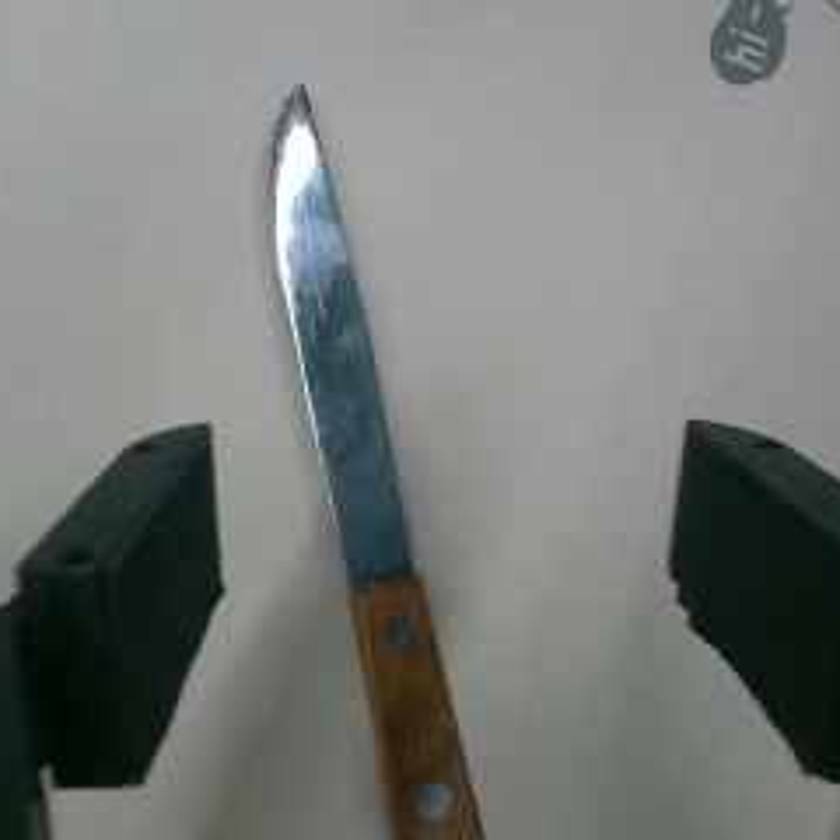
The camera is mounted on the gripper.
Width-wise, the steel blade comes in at 1.5 cm.
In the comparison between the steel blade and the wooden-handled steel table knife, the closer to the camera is the wooden-handled steel table knife.
